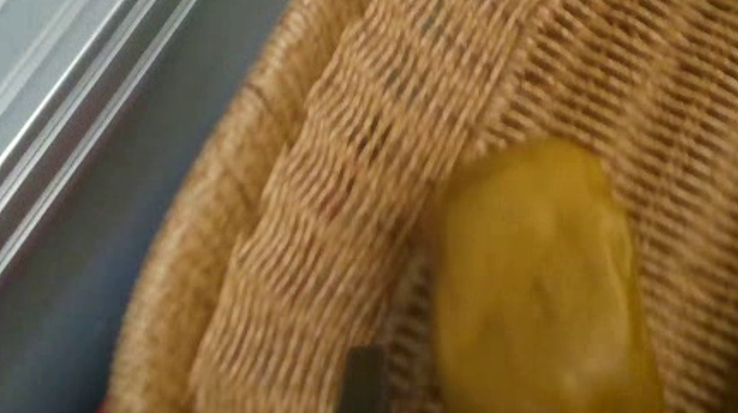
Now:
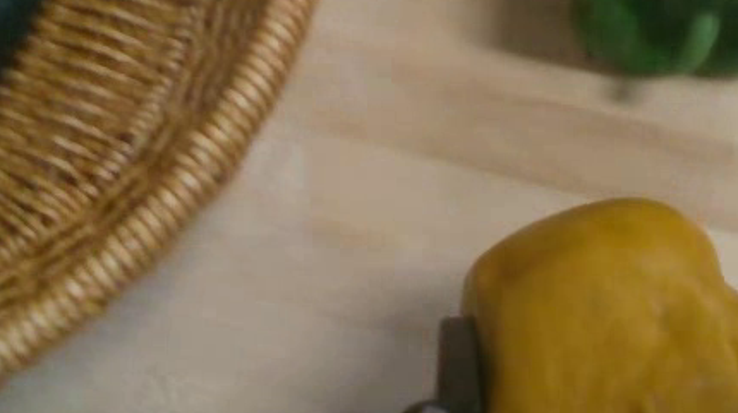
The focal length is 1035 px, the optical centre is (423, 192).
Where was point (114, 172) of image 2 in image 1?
out of view
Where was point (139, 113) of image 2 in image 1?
out of view
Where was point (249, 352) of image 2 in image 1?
out of view
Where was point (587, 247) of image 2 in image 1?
moved
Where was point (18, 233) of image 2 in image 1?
out of view
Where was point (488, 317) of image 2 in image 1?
moved
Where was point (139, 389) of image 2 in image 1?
out of view
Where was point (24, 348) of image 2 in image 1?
out of view
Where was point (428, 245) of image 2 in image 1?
out of view
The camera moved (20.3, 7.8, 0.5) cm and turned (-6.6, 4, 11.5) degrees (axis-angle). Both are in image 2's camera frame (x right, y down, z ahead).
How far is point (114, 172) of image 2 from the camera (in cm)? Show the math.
Same point in image 1: out of view, so can't triangulate
Depth ≈ 26.9 cm
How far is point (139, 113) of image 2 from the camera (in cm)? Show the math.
Same point in image 1: out of view, so can't triangulate
Depth ≈ 27.3 cm
